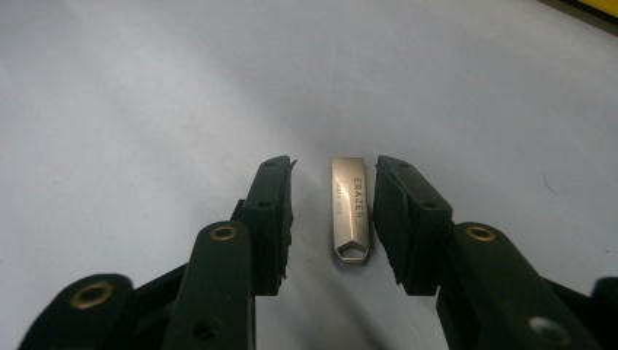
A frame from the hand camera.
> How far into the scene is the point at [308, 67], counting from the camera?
0.145 m
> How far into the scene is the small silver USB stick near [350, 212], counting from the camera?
0.103 m
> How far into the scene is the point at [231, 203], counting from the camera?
0.113 m
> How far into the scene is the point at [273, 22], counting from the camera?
0.160 m
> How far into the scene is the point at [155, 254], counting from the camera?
0.104 m
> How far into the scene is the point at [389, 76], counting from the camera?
0.141 m
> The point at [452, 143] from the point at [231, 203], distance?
0.088 m
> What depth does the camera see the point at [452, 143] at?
0.124 m
